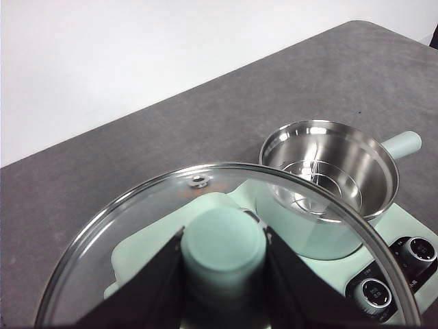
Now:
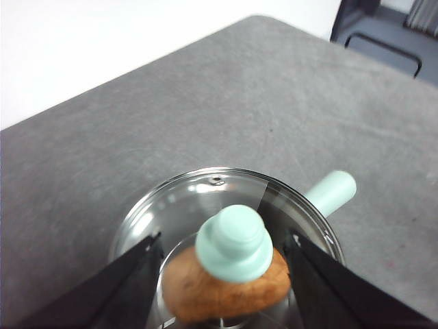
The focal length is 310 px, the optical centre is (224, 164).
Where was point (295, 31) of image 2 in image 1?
[391, 34]
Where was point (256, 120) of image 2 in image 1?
[348, 104]
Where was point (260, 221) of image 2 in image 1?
moved
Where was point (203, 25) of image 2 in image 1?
[309, 28]
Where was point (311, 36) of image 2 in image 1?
[406, 39]
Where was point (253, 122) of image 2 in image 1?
[345, 105]
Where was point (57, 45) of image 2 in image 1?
[207, 42]
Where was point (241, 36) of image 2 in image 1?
[341, 38]
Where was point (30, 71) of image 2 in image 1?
[189, 60]
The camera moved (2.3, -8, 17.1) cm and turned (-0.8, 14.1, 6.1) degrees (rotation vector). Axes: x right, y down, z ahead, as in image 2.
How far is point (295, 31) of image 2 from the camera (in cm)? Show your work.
Same point in image 1: (391, 34)
Lens distortion: small
Corrected for the turn = (391, 34) rotated by (0.8, -14.1, -6.1) degrees = (290, 29)
Disparity in x = 290 − 295 = -5 px, too small to triangulate
Estimated depth ≈ 77.4 cm
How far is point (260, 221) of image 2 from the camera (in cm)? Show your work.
Same point in image 1: it moved, so can't triangulate
Estimated depth ≈ 18.9 cm
